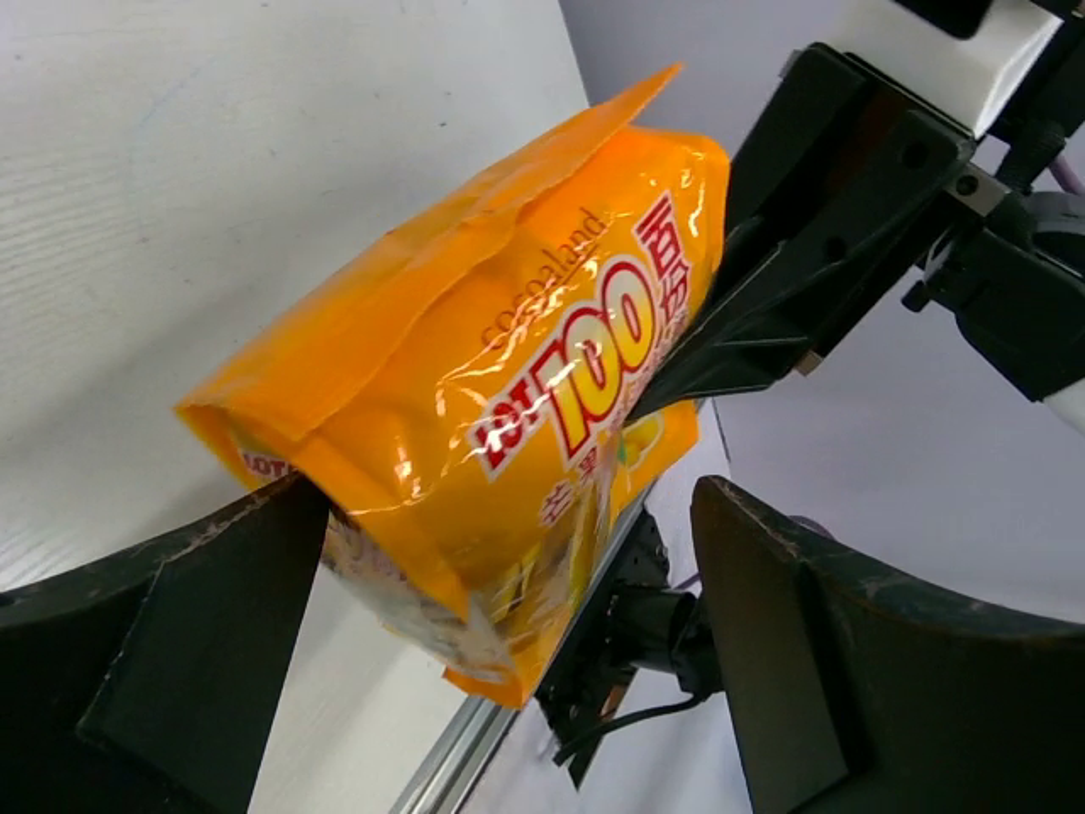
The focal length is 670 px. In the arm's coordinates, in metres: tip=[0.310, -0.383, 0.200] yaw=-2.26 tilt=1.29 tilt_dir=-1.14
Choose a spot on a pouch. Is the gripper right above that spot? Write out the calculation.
Pouch: at (509, 407)
Spot straight below the gripper: (505, 488)
Error right in the picture ≈ -0.017 m
Error up in the picture ≈ 0.014 m
Picture right, in the arm's axes = (cos(yaw), sin(yaw)) = (cos(-2.26), sin(-2.26)) = (-0.636, -0.772)
Picture up, in the arm's axes = (-sin(yaw), cos(yaw)) = (0.772, -0.636)
Move = error right × picture right + error up × picture up = -0.017 × (-0.636, -0.772) + 0.014 × (0.772, -0.636) = (0.022, 0.004) m
New position = tip + move = (0.310, -0.383) + (0.022, 0.004) = (0.332, -0.379) m
Distance to move = √(0.022² + 0.004²) = 0.022 m
Lined up (within 0.02 m)? 0.022 ≥ 0.02, so no
